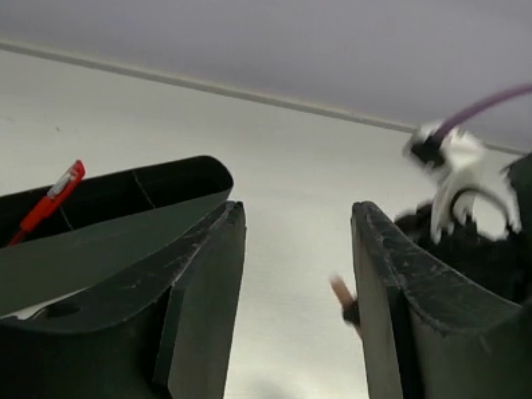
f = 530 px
What's the spacing between the jaw tips and the red pen at [75, 172]? I need it in millimeters. No need to be exact.
roughly 319 millimeters

which way to nudge the arm for the black container at [132, 199], left or right
left

How far does the hand have to reach forward to get level with the black container at [132, 199]? I need it in millimeters. No need to be exact.
roughly 179 millimeters

